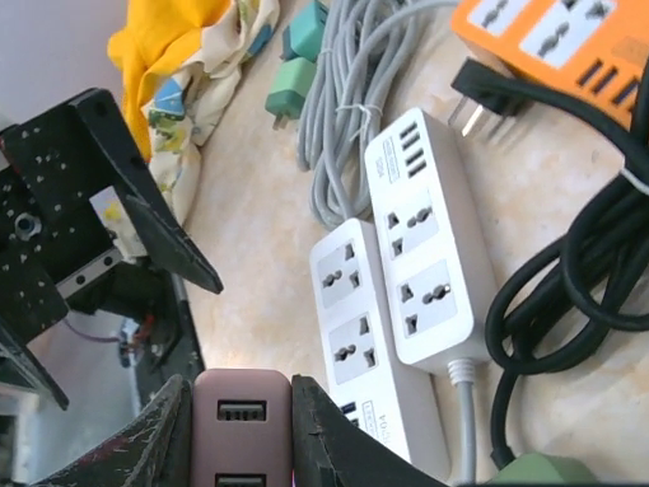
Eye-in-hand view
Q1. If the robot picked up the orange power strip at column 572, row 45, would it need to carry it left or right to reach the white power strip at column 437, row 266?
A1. left

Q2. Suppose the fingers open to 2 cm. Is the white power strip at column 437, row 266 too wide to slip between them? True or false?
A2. True

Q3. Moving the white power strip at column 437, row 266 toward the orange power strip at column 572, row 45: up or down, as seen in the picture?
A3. up

